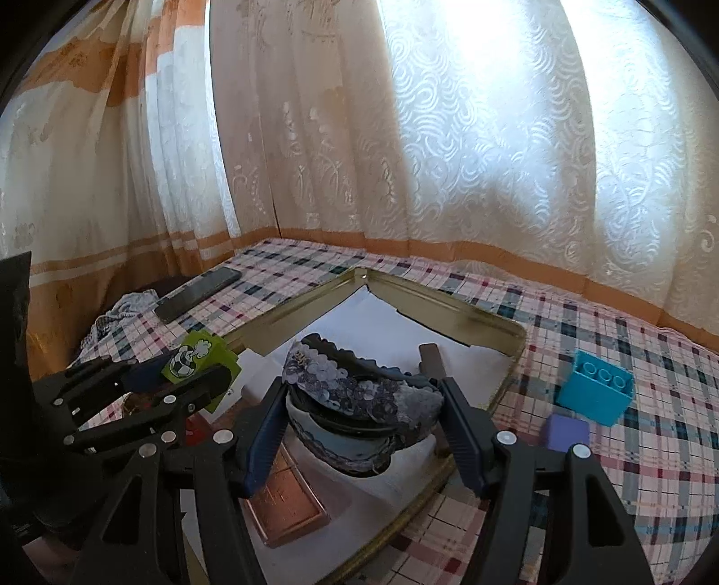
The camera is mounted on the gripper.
Input: Locate a copper case and estimate the distance from the camera (centimetres).
Output: (288, 500), 13 cm
Input: Could you estimate how far the surface at (418, 378) is from the camera, in centimetres? No need to be exact.
Output: roughly 11 cm
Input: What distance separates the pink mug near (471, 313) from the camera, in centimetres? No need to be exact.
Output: I can't answer that: there isn't a pink mug in the photo.
Input: Point to a gold tray.
Output: (454, 306)
Input: Depth reading at the surface at (525, 114), in centimetres? No need to be exact.
Output: roughly 23 cm
Input: Locate the sequined headband and estimate the distance from the camera (centimetres).
Output: (360, 396), 10 cm
